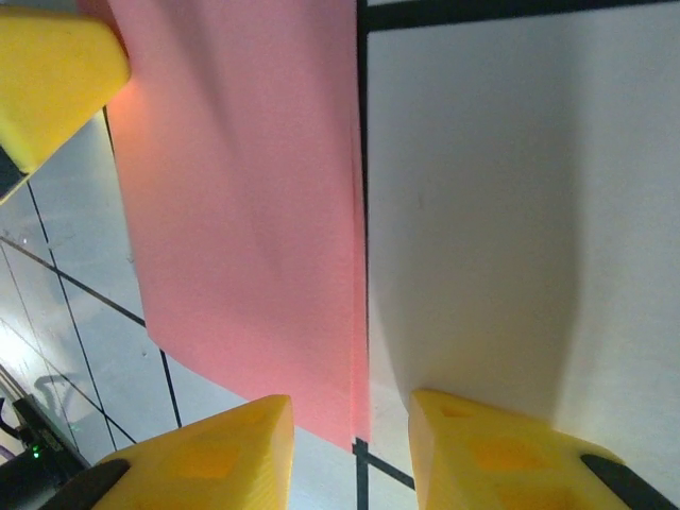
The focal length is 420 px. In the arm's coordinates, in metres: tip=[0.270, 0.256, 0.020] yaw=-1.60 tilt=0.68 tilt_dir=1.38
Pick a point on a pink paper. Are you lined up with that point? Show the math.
Pink paper: at (235, 117)
Where the gripper would land if lowered straight down: (373, 392)
Gap right in the image ~ -0.037 m
Gap up in the image ~ 0.062 m
Image right, in the arm's axes = (cos(yaw), sin(yaw)) = (cos(-1.60), sin(-1.60)) = (-0.029, -1.000)
Image up, in the arm's axes = (-sin(yaw), cos(yaw)) = (1.000, -0.029)
Move = gap right * image right + gap up * image up = -0.037 * (-0.029, -1.000) + 0.062 * (1.000, -0.029) = (0.063, 0.035) m
Target = tip + move = (0.270, 0.256) + (0.063, 0.035) = (0.333, 0.291) m
Length of the move = sqrt(0.063**2 + 0.035**2) = 0.072 m
Lined up (within 0.02 m)? 0.072 >= 0.02, so no
